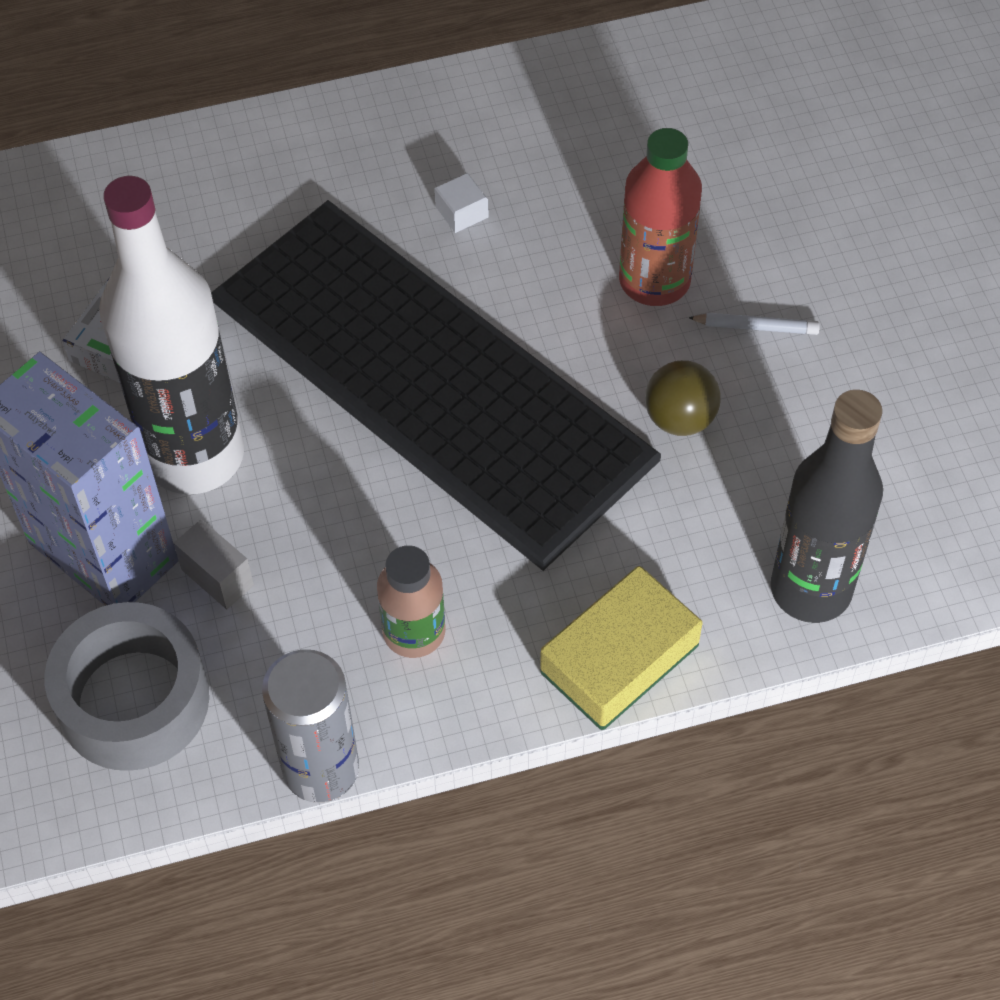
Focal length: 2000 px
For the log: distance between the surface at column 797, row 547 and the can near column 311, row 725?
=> Estimated: 0.36 m.
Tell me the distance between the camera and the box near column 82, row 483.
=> The box near column 82, row 483 sits about 1.29 m away.
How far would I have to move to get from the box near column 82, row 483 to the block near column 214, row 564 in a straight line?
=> Best guess: 0.15 m.
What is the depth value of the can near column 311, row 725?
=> It's about 1.26 m away.
